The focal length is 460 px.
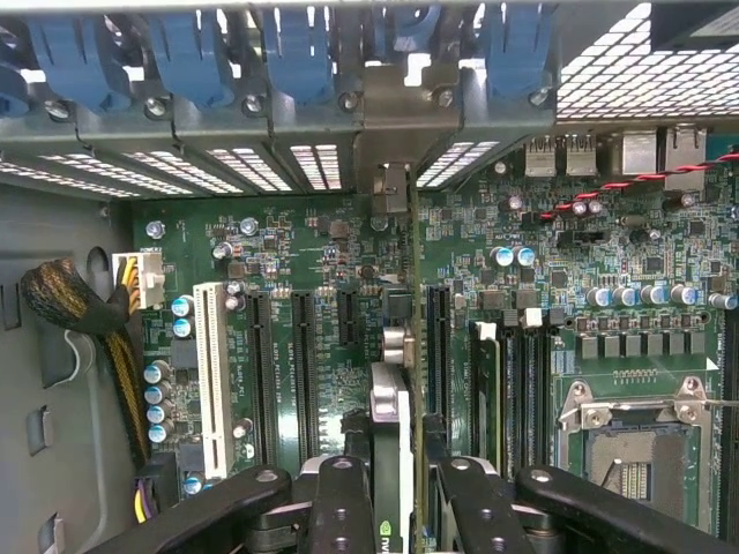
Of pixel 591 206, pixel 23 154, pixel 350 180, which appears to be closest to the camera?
pixel 23 154

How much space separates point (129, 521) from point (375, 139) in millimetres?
200

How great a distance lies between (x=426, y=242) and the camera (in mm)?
207

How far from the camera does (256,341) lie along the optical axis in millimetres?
205

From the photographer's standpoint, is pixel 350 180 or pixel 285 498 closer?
pixel 285 498

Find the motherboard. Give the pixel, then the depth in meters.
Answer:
(312,266), 0.205 meters

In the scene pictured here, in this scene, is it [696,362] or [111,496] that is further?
[696,362]

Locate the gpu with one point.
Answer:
(392,420)

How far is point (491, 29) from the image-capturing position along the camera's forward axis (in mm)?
83

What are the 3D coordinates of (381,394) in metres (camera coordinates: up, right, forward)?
(-0.030, 0.004, 0.123)

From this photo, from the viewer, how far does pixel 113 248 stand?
19.7 cm

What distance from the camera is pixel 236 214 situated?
203 millimetres

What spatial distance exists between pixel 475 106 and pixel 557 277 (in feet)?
0.440

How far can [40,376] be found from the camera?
150 millimetres

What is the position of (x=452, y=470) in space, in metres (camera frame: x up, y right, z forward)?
(-0.044, 0.020, 0.106)

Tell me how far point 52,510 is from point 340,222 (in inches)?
5.93

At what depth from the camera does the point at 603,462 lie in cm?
21.5

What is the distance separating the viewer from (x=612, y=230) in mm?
209

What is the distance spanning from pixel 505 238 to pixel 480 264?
0.054 feet
